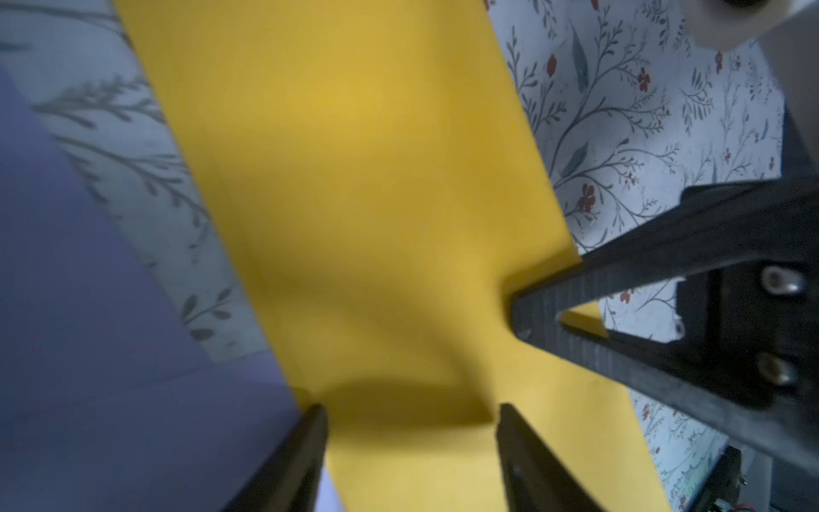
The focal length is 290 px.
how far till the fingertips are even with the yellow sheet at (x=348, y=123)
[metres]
0.033 m from the fingertips.
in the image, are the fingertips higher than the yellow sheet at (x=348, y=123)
No.
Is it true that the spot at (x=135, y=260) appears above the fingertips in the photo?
Yes.
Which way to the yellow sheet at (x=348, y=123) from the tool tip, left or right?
Should be left.
